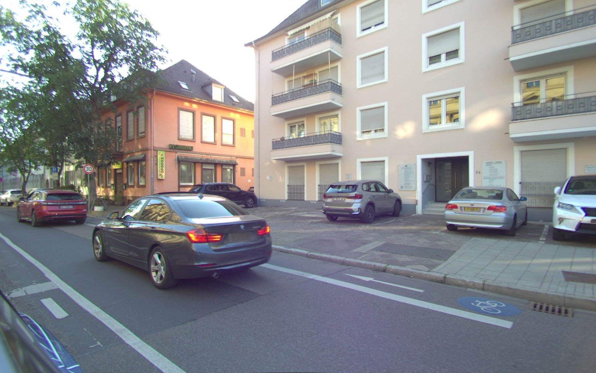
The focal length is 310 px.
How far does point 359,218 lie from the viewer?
11.8 meters

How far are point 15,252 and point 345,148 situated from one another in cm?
1388

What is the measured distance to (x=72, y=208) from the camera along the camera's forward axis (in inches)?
499

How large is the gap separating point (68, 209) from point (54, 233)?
1.57 meters

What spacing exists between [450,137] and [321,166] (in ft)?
22.8

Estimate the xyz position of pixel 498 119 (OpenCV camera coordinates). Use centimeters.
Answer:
(813, -252, 1226)

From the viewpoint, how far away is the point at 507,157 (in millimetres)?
12083

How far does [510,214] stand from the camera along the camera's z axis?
319 inches

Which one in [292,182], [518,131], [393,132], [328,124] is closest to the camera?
[518,131]

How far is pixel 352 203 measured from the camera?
11166 mm

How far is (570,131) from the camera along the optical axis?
10066 millimetres

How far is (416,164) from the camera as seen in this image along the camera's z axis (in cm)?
1435

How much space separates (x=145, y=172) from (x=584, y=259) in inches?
919

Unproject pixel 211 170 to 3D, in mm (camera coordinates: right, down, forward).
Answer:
(-7075, -1253, 26751)

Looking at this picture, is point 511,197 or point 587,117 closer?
point 511,197

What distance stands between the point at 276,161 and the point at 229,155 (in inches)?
344

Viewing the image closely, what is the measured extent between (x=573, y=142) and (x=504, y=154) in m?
2.01

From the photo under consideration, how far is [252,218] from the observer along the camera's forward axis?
4.83 metres

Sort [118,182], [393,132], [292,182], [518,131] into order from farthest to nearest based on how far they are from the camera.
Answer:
[118,182]
[292,182]
[393,132]
[518,131]

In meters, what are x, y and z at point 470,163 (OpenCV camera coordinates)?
(8.38, -1.03, 14.64)

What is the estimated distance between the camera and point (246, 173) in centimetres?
2913

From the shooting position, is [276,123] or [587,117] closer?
[587,117]
